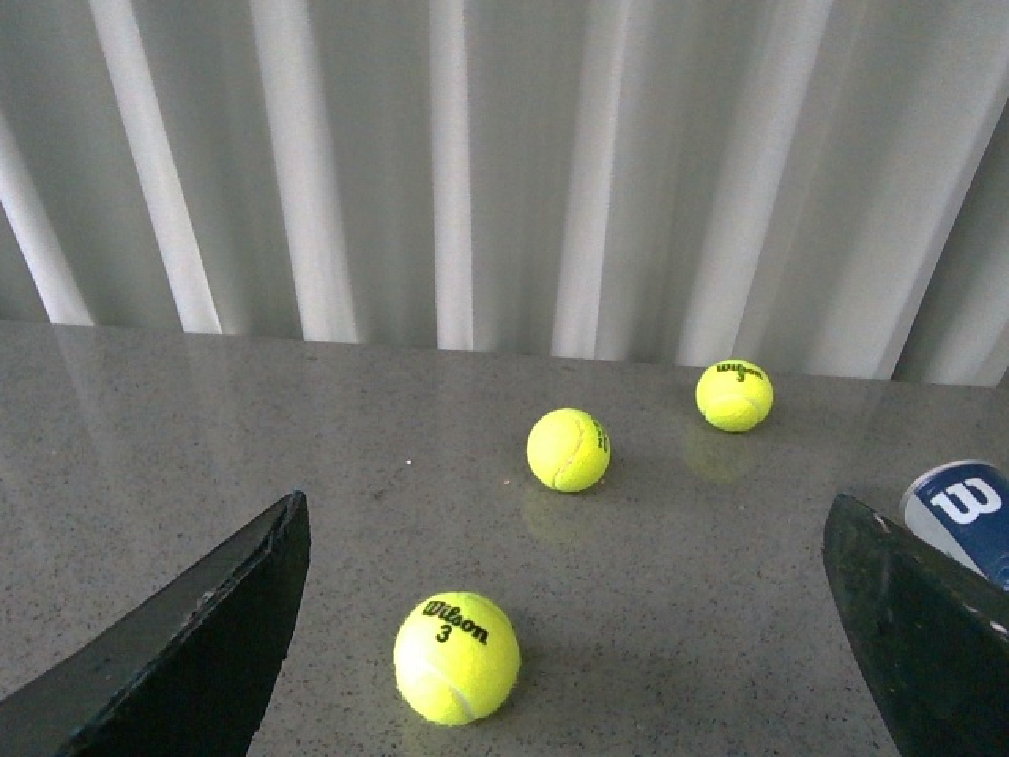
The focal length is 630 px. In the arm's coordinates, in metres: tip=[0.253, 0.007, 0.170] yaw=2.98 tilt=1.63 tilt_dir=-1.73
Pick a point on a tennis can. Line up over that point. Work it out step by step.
Tennis can: pixel (962, 511)
Going straight down, the gripper lands: below the image
Gap right in the image ≈ 0.288 m
Gap up in the image ≈ 0.235 m
Image right, in the arm's axes = (cos(yaw), sin(yaw)) = (cos(2.98), sin(2.98)) = (-0.987, 0.161)
Image up, in the arm's axes = (-sin(yaw), cos(yaw)) = (-0.161, -0.987)
Move = gap right × image right + gap up × image up = 0.288 × (-0.987, 0.161) + 0.235 × (-0.161, -0.987) = (-0.322, -0.186) m
New position = tip + move = (0.253, 0.007) + (-0.322, -0.186) = (-0.069, -0.179) m
Length of the move = √((-0.322)² + (-0.186)²) = 0.372 m
Lined up before the move (within 0.02 m)? 0.372 ≥ 0.02, so no
